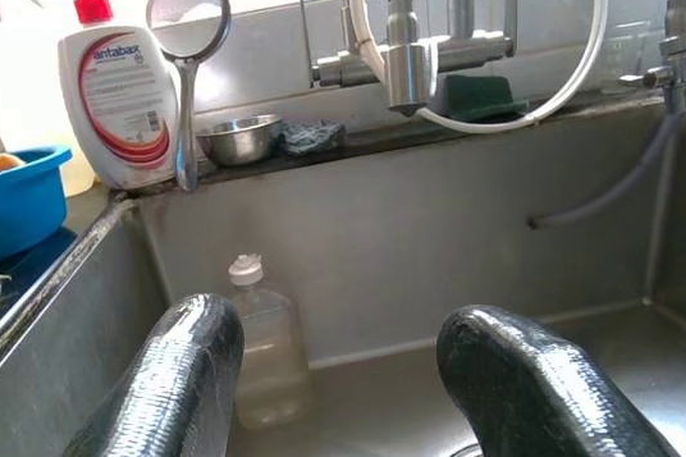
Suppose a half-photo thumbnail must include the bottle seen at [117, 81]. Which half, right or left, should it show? Left.
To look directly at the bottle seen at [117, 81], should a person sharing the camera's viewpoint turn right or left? Left.
